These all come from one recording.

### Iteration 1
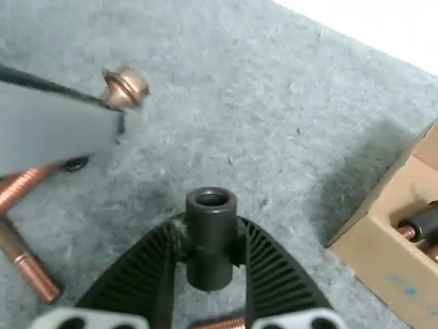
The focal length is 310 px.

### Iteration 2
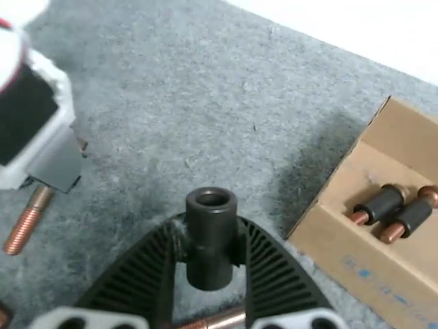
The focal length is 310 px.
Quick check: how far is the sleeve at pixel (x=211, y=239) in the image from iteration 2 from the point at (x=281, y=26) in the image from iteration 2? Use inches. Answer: 15.0 inches
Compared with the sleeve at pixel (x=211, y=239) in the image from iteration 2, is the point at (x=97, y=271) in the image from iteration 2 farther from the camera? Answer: yes
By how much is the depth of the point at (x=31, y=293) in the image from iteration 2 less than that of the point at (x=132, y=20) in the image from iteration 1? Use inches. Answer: 6.4 inches
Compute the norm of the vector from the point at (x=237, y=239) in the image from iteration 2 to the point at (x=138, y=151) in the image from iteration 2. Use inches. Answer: 5.9 inches
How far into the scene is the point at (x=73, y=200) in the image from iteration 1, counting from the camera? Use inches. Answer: 7.7 inches
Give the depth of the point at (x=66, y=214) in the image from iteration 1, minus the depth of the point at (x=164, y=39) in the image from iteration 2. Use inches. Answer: -5.8 inches
